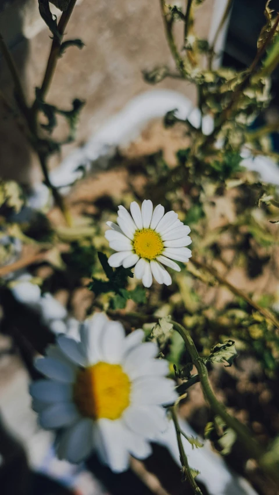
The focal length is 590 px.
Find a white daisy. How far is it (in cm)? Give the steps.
Location: (103, 393)
Opposite edges: (88, 320), (120, 471)
Span in pixels = √((120 − 88)² + (471 − 320)²) = 154 px
Physical span ≈ 3.9 cm
Depth = focal length × physical span ÷ span in pixels = 590 × 3.9 ÷ 154 = 14.9 cm
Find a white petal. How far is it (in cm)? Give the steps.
Location: (114, 444)
Opposite edges: (106, 419), (121, 472)
Span in pixels = √((121 − 106)² + (472 − 419)²) = 55 px
Physical span ≈ 1.3 cm
Depth = focal length × physical span ÷ span in pixels = 590 × 1.3 ÷ 55 = 13.9 cm
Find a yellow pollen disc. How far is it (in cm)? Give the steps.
Location: (102, 391)
Opposite edges: (78, 408), (125, 373)
Span in pixels = √((125 − 78)² + (408 − 373)²) = 59 px
Physical span ≈ 1.5 cm
Depth = focal length × physical span ÷ span in pixels = 590 × 1.5 ÷ 59 = 15.0 cm
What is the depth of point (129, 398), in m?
0.15
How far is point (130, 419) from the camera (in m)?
0.15
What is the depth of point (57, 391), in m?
0.15
